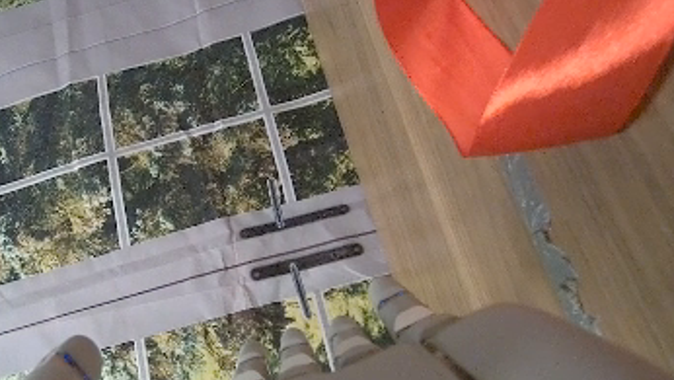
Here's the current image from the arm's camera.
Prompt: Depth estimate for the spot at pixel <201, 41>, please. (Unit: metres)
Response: 0.583

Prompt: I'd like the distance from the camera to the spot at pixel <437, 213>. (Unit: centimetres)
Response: 33.4

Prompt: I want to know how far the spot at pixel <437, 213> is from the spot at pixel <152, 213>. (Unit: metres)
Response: 0.313

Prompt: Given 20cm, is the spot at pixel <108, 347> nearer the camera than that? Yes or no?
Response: no

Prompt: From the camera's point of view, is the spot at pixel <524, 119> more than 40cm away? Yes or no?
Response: no

